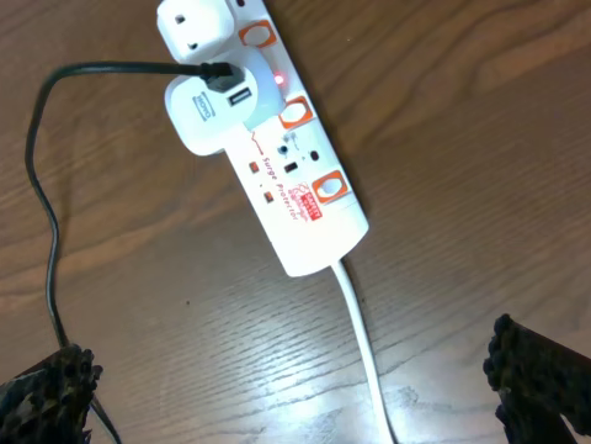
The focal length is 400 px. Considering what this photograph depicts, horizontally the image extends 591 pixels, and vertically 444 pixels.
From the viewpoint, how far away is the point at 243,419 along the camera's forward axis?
329mm

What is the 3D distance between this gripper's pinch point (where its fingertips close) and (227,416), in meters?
0.273

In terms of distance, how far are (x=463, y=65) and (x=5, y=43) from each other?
1.116ft

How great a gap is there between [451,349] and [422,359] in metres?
0.022

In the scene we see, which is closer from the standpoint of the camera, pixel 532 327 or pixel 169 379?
pixel 532 327

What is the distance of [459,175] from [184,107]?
0.626ft

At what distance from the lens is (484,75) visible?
0.894 ft

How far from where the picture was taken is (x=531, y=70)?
10.62 inches

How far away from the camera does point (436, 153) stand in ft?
0.928

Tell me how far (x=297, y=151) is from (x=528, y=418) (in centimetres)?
21.2

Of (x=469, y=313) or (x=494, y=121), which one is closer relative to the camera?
(x=494, y=121)

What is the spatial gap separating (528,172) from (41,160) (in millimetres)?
365

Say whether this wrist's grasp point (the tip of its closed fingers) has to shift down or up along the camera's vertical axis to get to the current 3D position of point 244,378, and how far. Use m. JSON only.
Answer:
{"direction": "down", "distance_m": 0.092}

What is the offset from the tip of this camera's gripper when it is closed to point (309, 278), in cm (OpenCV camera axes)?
(1.6, 0.8, 21.0)

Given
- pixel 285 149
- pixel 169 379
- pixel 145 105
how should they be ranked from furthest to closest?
pixel 169 379, pixel 145 105, pixel 285 149

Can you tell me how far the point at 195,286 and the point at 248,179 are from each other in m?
0.103

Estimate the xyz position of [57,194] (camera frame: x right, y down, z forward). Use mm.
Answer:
(-192, -22, 312)

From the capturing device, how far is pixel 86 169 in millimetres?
306

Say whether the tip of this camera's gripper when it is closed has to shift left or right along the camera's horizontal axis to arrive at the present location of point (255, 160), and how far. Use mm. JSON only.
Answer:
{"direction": "left", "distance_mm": 22}

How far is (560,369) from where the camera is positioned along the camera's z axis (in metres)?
0.072

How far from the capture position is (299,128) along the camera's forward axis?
0.263 metres

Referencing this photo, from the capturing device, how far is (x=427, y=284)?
0.978ft

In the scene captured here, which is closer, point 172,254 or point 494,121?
point 494,121

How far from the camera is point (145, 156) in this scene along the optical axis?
0.300m

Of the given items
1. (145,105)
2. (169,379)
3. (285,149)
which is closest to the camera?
(285,149)

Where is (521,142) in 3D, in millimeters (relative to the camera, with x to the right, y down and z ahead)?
(153, -54, 277)

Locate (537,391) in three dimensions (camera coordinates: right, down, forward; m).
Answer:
(0.044, 0.031, 0.075)
